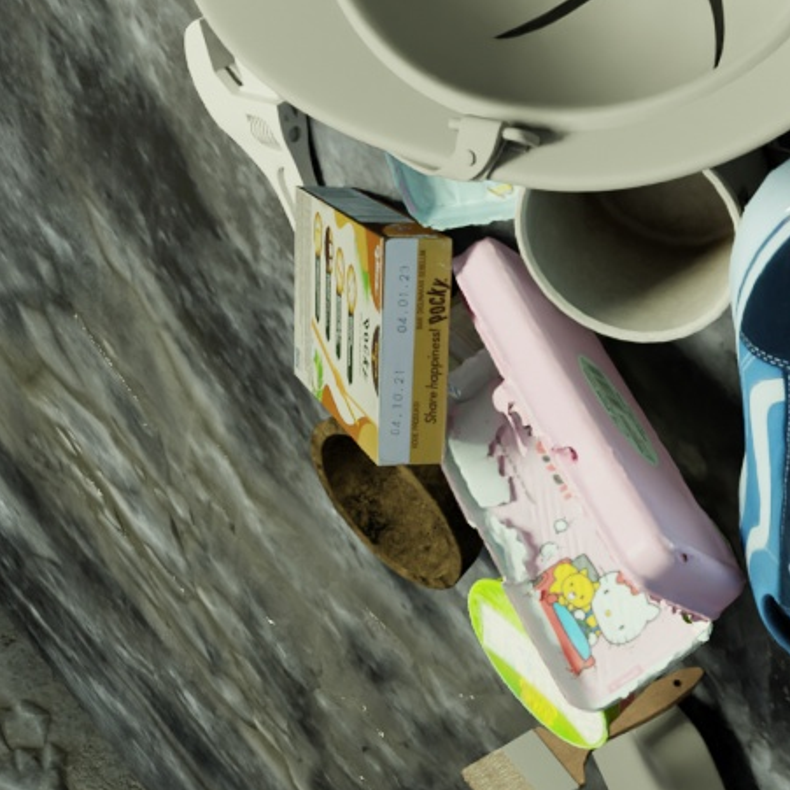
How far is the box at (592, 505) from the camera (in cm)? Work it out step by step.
Edges: (454, 265), (694, 649)
True span: about 19.8 cm
Span in the image = sqrt((694 - 454)^2 + (649 - 265)^2) = 453 px
Focal length: about 1610 px
Depth = focal length * true span / span in the image = 1610 * 19.8 / 453 = 70.4 cm
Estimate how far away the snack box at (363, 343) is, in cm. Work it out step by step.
Edges: (371, 197), (371, 462)
True span: about 13.0 cm
Span in the image = 462 - 197 = 265 px
Depth = focal length * true span / span in the image = 1610 * 13.0 / 265 = 79.0 cm
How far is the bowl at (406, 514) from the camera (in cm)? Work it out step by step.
Edges: (320, 422), (458, 581)
True span: about 12.4 cm
Span in the image = sqrt((458 - 320)^2 + (581 - 422)^2) = 211 px
Depth = focal length * true span / span in the image = 1610 * 12.4 / 211 = 94.6 cm
